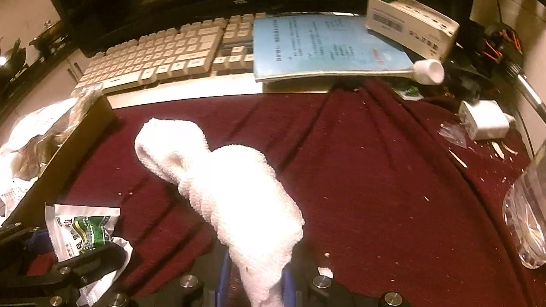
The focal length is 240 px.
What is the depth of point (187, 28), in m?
0.31
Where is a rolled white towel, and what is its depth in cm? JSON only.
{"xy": [231, 185], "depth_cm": 10.3}
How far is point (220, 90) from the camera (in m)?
0.25
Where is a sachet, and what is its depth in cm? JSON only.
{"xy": [80, 227], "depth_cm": 13.9}
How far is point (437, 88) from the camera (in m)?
0.18
